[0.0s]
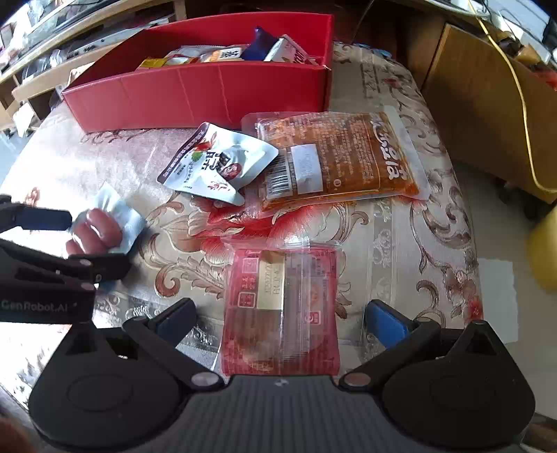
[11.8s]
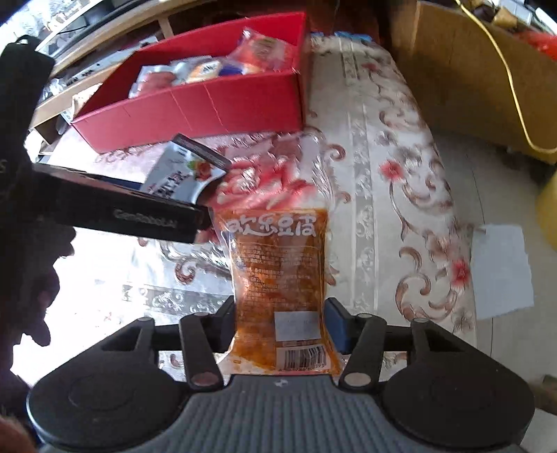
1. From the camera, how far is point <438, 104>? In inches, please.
13.3 in.
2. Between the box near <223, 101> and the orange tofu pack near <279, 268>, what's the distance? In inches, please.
6.4 in.
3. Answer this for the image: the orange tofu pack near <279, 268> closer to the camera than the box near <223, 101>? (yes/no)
Yes.
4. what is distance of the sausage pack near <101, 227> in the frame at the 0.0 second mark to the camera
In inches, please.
6.1 in.
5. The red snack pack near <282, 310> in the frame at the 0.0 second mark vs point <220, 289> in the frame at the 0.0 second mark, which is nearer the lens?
The red snack pack near <282, 310> in the frame at the 0.0 second mark.
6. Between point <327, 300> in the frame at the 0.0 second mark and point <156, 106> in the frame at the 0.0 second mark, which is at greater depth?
Point <156, 106> in the frame at the 0.0 second mark.
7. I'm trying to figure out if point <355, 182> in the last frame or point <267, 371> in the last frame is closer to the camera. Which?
Point <267, 371> in the last frame.
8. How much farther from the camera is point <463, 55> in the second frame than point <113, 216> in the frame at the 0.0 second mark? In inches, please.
2.7 in.
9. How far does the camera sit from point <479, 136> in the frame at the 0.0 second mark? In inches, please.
12.6 in.
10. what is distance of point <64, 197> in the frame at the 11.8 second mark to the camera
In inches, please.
3.0 in.
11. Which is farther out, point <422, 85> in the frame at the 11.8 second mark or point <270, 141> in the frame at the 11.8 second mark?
Point <422, 85> in the frame at the 11.8 second mark.
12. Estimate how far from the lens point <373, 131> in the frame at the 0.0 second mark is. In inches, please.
7.0 in.
